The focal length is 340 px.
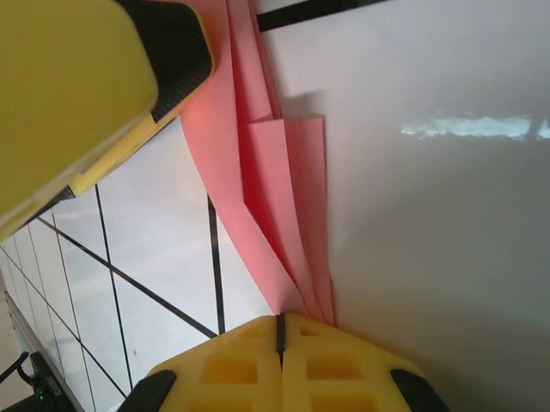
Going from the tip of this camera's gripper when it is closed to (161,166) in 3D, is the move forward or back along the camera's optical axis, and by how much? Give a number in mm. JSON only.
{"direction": "forward", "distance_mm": 33}

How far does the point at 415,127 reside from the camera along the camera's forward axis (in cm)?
6.1

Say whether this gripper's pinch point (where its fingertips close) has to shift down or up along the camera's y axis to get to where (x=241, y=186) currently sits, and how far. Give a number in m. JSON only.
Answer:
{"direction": "up", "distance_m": 0.040}

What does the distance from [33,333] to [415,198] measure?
57.2cm

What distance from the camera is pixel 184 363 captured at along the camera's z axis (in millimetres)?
67

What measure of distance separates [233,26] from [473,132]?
0.06 m

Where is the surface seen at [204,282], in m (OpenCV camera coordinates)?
(-0.025, 0.027, 0.124)

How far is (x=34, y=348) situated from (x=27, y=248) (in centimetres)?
22.1

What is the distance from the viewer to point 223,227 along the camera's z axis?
0.11 metres

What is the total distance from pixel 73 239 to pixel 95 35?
221 mm

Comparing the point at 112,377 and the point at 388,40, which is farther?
the point at 112,377

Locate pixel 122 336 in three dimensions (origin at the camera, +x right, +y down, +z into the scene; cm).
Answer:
(-9.2, 7.7, 20.3)

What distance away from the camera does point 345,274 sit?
0.261ft

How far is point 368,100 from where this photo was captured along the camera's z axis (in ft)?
0.22

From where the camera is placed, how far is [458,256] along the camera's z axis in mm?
61

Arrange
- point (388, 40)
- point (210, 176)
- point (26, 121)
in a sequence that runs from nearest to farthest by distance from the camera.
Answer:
point (26, 121)
point (388, 40)
point (210, 176)

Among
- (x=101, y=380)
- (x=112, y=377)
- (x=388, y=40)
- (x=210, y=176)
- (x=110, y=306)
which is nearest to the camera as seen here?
(x=388, y=40)

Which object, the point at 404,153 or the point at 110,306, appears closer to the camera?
the point at 404,153

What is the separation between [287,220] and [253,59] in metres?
0.04

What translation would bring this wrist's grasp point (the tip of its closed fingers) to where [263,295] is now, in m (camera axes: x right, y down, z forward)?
(-0.005, -0.010, 0.003)

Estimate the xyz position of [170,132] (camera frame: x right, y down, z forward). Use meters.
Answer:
(-0.036, -0.027, 0.117)

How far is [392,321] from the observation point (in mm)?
74

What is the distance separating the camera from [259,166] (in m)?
0.08

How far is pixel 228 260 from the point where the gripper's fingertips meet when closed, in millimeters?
30

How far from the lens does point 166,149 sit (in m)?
0.12

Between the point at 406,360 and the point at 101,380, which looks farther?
the point at 101,380

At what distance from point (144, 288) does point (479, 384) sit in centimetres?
14.2
